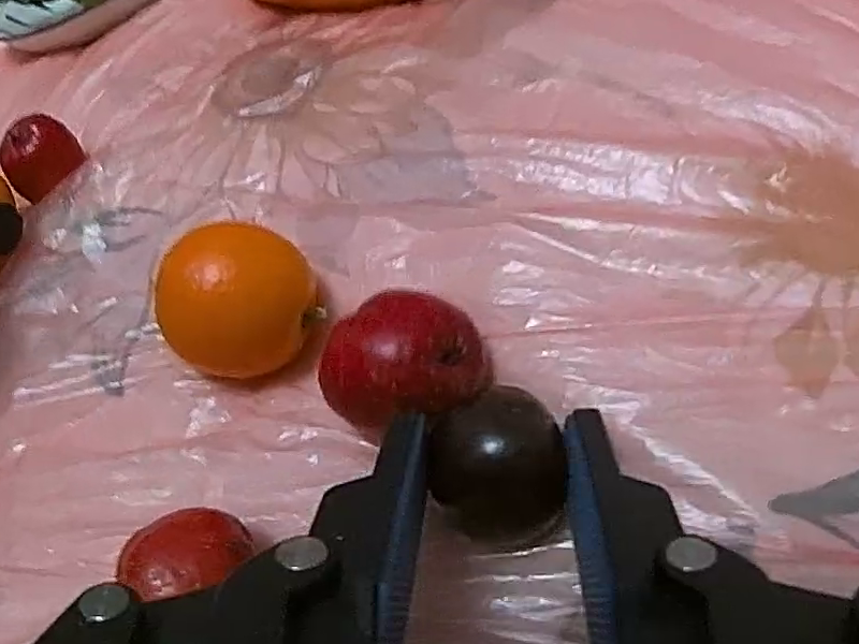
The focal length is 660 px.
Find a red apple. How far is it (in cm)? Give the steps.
Location: (407, 352)
Edge pixels: (317, 377), (478, 333)
Size in the image = √((478 − 317)² + (377 − 333)²) = 167 px
Real size ≈ 3.4 cm
Distance = focal length × real size / size in the image = 660 × 3.4 / 167 = 13.4 cm
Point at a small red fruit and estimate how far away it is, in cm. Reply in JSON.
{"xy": [38, 154], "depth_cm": 20.0}
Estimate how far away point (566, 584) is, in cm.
11.3
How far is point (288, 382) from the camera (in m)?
0.15
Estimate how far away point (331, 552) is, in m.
0.08
